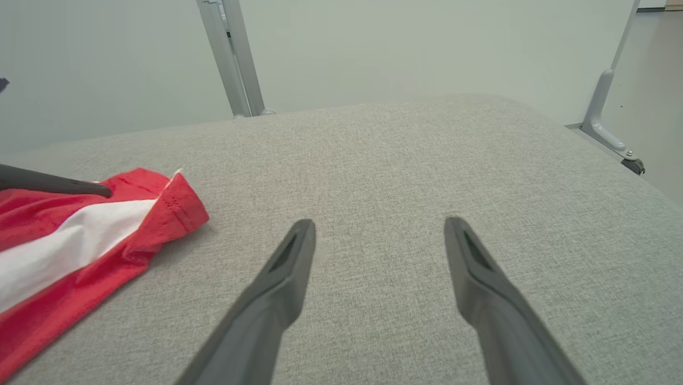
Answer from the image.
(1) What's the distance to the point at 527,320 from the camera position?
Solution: 0.067 m.
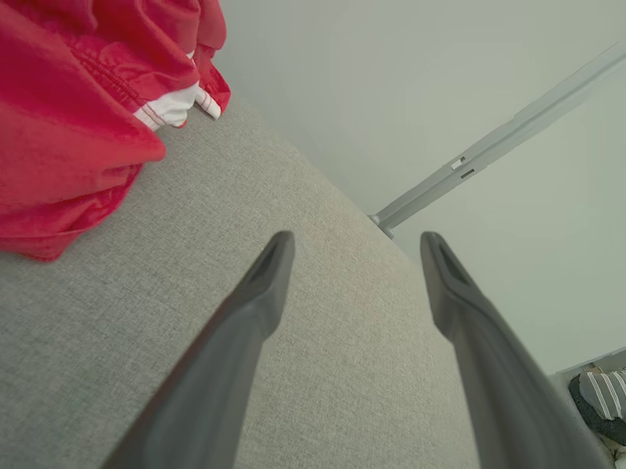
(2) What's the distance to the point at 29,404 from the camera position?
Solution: 0.125 m.
